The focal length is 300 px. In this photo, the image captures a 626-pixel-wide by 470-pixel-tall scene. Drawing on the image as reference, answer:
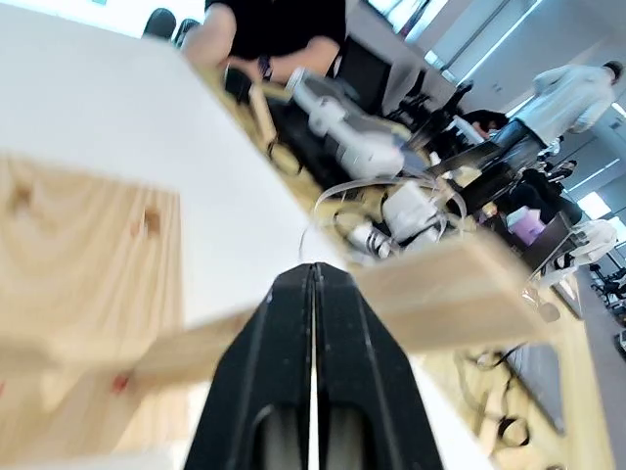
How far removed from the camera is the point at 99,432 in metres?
0.161

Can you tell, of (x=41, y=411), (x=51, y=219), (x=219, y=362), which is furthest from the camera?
(x=51, y=219)

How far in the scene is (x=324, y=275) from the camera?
8.2 centimetres

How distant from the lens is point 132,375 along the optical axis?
18.5cm

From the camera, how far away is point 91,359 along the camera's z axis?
0.181m

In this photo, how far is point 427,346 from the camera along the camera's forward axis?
9.0cm

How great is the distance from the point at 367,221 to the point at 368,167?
99 mm

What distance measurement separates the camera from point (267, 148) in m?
0.512

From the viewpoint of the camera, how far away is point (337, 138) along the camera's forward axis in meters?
0.543

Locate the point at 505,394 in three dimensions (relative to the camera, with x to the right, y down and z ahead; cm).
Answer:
(33.0, 24.2, 51.0)

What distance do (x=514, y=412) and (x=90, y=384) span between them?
59.8 centimetres

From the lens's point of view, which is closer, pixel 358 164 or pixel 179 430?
pixel 179 430

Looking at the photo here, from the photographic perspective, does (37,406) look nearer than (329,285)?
No

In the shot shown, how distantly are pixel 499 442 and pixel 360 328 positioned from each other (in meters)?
0.499

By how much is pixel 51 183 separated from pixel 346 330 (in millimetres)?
290

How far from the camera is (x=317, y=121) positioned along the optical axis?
1.892ft

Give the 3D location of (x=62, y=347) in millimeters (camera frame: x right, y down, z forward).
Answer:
(-150, 56, 178)

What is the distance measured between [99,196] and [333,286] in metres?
0.266

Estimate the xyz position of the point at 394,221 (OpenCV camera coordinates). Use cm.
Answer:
(14.6, -5.6, 52.7)

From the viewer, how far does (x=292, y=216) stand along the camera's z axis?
1.386 feet

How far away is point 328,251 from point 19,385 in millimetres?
331

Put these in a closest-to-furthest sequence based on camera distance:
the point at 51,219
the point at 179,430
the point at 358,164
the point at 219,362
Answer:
the point at 219,362, the point at 179,430, the point at 51,219, the point at 358,164

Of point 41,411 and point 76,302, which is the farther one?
point 76,302
